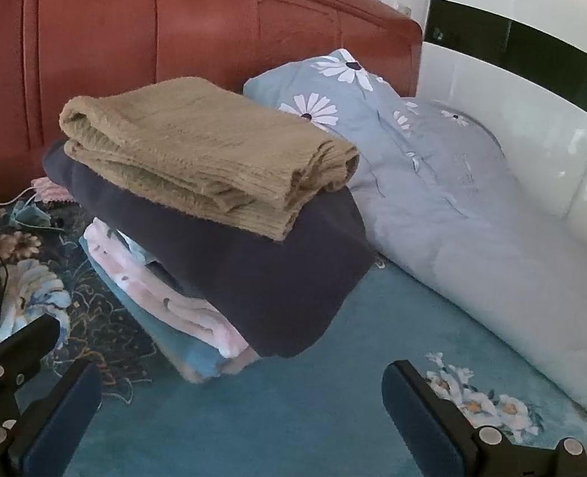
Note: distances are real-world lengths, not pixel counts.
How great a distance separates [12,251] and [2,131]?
26.4 centimetres

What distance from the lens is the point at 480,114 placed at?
59.84 inches

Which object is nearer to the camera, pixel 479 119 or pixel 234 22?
pixel 234 22

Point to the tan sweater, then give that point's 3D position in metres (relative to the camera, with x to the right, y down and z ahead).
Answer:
[208, 154], at (-0.061, -0.062, 0.242)

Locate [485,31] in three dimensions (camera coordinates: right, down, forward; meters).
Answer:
(1.033, -1.066, 1.346)

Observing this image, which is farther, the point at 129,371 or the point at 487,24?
the point at 487,24

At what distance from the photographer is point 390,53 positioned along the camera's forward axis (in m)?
1.263

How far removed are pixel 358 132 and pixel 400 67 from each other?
857 millimetres

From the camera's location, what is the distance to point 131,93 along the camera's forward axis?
0.340 metres

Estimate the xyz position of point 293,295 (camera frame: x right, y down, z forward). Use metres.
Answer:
(0.000, 0.042, 0.252)

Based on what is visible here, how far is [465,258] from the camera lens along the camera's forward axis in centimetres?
63.4

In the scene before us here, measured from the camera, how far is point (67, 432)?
69mm

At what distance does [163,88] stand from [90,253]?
253mm

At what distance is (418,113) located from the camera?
3.479 ft

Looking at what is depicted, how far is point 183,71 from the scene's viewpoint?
0.693 meters

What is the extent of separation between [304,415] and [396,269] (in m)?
0.373

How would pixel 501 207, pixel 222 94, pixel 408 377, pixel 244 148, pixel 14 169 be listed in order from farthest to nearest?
pixel 501 207 → pixel 14 169 → pixel 222 94 → pixel 244 148 → pixel 408 377

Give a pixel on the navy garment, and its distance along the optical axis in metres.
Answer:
(242, 272), 0.255 metres

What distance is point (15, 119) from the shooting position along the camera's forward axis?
0.482 metres

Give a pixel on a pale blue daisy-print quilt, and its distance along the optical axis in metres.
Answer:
(466,216), 0.802 metres
